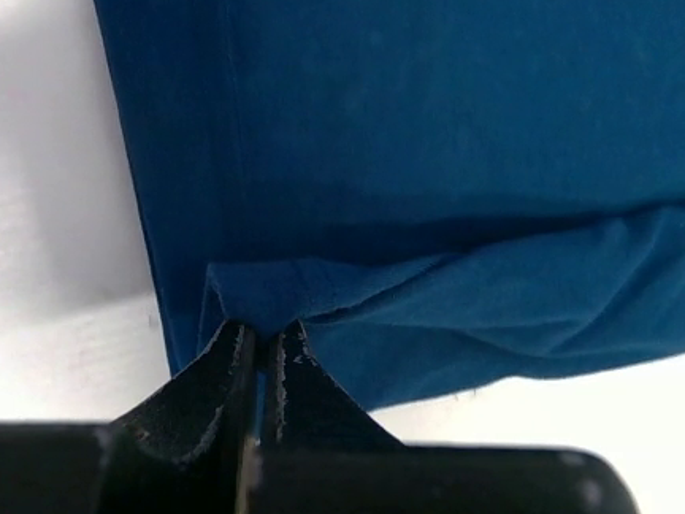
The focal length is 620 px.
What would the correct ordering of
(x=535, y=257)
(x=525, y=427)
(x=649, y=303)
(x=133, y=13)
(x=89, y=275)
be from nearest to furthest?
(x=133, y=13), (x=89, y=275), (x=535, y=257), (x=649, y=303), (x=525, y=427)

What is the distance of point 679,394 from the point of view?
269 mm

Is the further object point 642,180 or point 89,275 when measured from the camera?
point 642,180

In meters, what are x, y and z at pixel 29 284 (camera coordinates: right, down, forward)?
(-0.075, 0.007, 0.142)

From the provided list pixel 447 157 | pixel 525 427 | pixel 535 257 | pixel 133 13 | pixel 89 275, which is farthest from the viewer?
pixel 525 427

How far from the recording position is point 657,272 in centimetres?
21.1

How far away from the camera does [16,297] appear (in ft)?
0.468

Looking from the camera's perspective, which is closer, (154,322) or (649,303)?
(154,322)

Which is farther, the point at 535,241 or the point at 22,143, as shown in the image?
the point at 535,241

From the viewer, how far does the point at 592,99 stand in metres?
0.177

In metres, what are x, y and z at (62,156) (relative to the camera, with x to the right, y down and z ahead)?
(-0.061, -0.022, 0.131)

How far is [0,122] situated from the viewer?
123 mm

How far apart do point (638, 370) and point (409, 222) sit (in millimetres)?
133

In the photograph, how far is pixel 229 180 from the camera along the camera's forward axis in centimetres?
14.8

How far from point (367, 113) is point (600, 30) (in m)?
0.068

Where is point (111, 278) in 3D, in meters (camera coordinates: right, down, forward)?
(-0.057, 0.005, 0.149)

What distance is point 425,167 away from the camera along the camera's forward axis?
0.167m

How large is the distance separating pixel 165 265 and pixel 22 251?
1.31 inches

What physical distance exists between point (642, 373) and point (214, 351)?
202 mm

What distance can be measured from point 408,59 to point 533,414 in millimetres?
150

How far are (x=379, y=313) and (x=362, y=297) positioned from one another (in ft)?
0.035

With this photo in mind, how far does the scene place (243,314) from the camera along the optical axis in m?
0.136

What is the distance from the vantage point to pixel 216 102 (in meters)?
0.138
